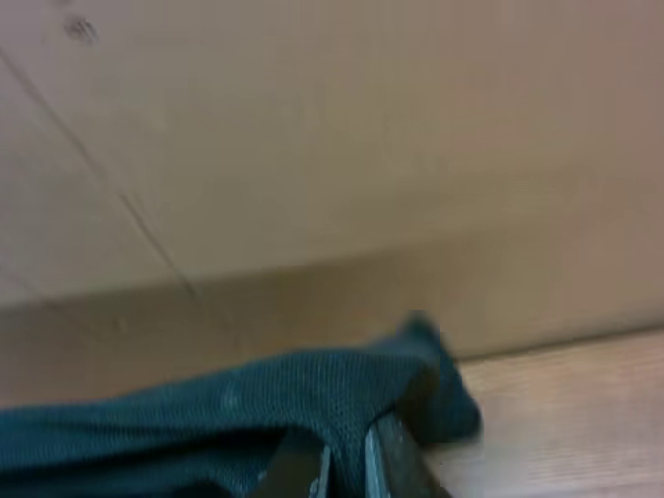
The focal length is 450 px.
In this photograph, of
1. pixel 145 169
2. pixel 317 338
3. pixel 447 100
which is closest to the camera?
pixel 447 100

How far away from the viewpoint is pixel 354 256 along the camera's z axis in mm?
429

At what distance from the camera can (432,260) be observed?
444mm

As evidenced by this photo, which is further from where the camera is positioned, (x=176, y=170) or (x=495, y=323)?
(x=495, y=323)

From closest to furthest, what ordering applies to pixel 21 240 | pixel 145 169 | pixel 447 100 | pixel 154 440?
pixel 154 440
pixel 447 100
pixel 145 169
pixel 21 240

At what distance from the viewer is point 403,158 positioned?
13.59 inches

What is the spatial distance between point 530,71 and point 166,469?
30.8 centimetres

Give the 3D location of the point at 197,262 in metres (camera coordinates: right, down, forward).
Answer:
(-0.124, 0.012, 0.418)

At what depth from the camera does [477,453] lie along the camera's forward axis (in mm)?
530

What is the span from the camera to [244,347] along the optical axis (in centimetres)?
53.9

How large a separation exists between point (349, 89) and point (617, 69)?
18.7cm

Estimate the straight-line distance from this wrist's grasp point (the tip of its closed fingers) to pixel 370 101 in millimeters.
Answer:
253

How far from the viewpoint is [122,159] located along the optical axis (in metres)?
0.33

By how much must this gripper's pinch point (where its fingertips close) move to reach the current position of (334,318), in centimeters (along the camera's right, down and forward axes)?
(0.0, 4.4, 41.3)

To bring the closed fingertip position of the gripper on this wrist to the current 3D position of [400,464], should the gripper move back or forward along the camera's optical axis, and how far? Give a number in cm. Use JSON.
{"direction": "back", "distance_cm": 3.4}

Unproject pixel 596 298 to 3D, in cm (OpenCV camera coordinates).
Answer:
(31.6, 5.9, 52.2)

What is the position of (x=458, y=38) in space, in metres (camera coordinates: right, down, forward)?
(0.080, -0.133, 0.278)

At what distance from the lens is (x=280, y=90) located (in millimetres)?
297

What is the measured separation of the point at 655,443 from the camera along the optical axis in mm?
489

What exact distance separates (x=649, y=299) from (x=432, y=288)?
289mm

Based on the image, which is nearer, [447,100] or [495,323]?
[447,100]

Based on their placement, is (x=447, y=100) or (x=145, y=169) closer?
(x=447, y=100)

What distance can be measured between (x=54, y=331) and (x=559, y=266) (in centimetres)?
54.1

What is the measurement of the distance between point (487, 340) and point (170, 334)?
390mm

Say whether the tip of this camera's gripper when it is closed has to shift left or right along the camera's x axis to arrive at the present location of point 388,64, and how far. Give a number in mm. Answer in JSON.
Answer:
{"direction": "right", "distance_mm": 33}

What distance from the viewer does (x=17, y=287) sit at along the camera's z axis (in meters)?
0.42

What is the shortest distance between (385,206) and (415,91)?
0.353 feet
